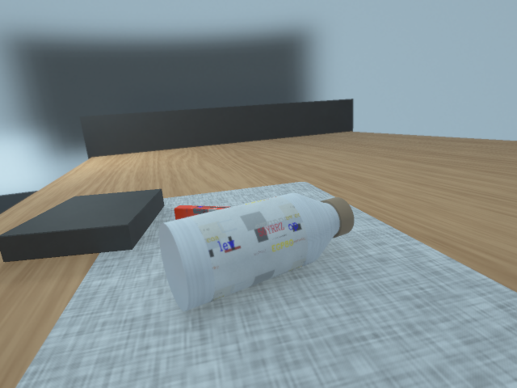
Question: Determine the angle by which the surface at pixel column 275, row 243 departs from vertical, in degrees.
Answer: 15

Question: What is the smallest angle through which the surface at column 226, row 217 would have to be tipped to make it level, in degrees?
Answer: 19

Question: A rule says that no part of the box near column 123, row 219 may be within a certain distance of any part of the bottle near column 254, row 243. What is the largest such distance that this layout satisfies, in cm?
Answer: 8.4

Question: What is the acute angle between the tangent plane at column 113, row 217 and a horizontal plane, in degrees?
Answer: 0

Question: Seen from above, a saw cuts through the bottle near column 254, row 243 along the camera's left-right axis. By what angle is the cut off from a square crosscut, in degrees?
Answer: 60

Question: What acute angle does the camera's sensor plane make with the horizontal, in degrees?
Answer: 76

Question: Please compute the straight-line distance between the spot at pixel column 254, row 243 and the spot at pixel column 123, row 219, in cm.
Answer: 16.1

